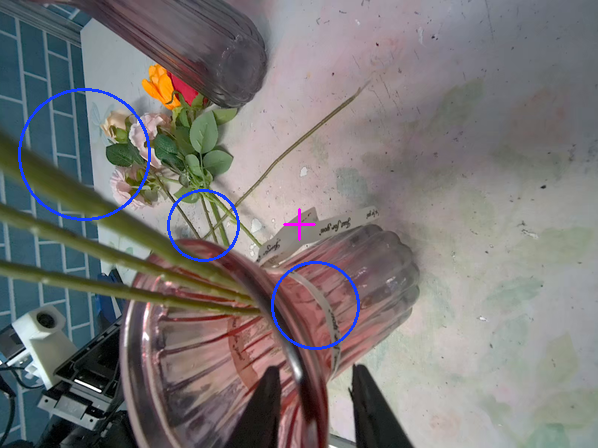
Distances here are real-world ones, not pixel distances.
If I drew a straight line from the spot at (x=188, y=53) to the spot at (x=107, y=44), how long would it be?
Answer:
438 mm
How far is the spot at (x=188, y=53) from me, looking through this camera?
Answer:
279 mm
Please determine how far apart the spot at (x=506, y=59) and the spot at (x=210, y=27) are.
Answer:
283 mm
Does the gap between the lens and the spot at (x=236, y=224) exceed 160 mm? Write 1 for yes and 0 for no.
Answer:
1
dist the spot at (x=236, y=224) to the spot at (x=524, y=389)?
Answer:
361 mm
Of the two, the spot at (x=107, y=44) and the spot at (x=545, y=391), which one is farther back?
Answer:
The spot at (x=107, y=44)
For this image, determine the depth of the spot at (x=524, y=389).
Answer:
201 mm
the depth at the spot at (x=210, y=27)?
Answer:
278 mm
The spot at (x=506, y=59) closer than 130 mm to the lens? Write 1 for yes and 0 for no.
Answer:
0
